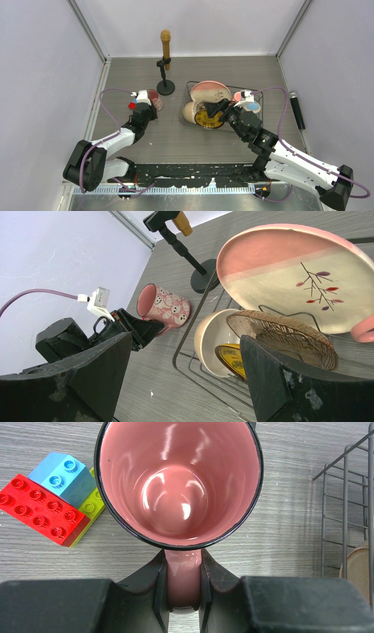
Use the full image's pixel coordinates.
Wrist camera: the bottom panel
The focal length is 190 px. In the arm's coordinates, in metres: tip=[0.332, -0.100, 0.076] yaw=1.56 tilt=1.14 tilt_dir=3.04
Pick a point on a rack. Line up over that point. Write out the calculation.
Rack: at (345, 510)
Where the gripper would land: (182, 551)
Gap right in the picture ≈ 0.177 m
Gap up in the picture ≈ 0.049 m
Picture right, in the arm's axes = (cos(yaw), sin(yaw)) = (cos(1.56), sin(1.56)) = (0.011, 1.000)
Picture up, in the arm's axes = (-sin(yaw), cos(yaw)) = (-1.000, 0.011)
Move = gap right × picture right + gap up × picture up = 0.177 × (0.011, 1.000) + 0.049 × (-1.000, 0.011) = (-0.047, 0.178) m
Target = tip + move = (0.332, -0.100) + (-0.047, 0.178) = (0.285, 0.078) m
Length of the move = √((-0.047)² + 0.178²) = 0.184 m
Already lined up (within 0.02 m)? 0.184 ≥ 0.02, so no
